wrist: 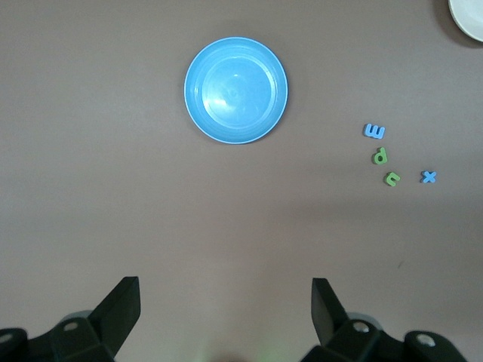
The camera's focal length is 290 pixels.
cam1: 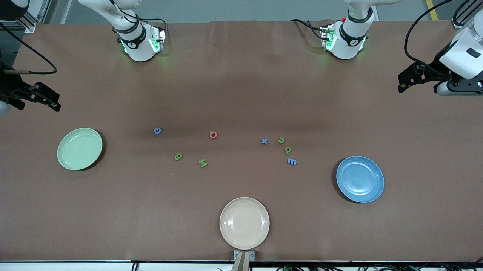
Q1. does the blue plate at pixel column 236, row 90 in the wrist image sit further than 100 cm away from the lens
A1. No.

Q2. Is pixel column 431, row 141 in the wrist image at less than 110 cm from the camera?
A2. Yes.

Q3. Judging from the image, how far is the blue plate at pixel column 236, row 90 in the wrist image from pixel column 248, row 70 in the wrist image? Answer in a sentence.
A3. That's roughly 4.5 cm.

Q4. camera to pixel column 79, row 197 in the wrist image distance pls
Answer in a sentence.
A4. That's 63.1 cm.

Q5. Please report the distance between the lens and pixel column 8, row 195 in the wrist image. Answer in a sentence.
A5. I'd estimate 63.5 cm.

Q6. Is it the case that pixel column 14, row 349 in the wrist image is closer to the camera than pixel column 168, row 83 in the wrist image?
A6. Yes.

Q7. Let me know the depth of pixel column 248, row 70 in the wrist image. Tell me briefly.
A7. Around 57.0 cm.

